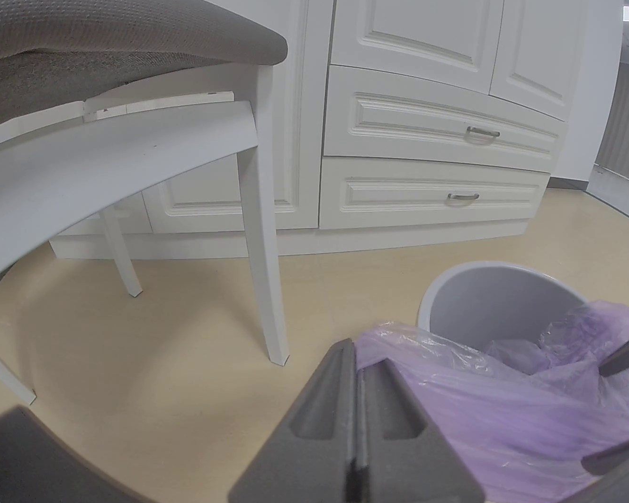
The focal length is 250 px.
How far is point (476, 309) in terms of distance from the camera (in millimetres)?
256

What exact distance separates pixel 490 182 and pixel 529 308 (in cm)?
50.2

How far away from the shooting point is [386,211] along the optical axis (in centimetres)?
59.5

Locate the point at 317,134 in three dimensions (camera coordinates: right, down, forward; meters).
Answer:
(0.002, -0.235, 0.462)

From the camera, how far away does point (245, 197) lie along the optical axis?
234 mm

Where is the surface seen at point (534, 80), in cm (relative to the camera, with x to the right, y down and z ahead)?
(58.5, -45.2, 39.2)

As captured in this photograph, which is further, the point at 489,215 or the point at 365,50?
the point at 489,215

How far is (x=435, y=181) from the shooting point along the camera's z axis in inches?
21.95

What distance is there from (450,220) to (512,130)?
1.033 feet

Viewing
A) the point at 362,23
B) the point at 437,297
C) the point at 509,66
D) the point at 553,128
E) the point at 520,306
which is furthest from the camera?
the point at 553,128

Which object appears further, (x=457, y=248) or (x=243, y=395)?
(x=457, y=248)

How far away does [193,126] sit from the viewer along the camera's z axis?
131mm

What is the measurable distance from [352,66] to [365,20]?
0.315ft

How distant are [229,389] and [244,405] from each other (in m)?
0.037

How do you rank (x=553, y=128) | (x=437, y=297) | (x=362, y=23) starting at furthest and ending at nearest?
(x=553, y=128) > (x=362, y=23) > (x=437, y=297)

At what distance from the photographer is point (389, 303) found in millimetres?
520

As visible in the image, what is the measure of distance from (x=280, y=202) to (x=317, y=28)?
0.365 m

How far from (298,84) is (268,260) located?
34.5cm

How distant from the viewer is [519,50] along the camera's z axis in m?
0.347

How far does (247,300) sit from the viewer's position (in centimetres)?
52.4

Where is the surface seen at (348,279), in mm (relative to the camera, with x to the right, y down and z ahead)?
(79, 68, 581)

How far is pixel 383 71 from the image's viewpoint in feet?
1.286

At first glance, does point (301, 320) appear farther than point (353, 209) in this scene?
No
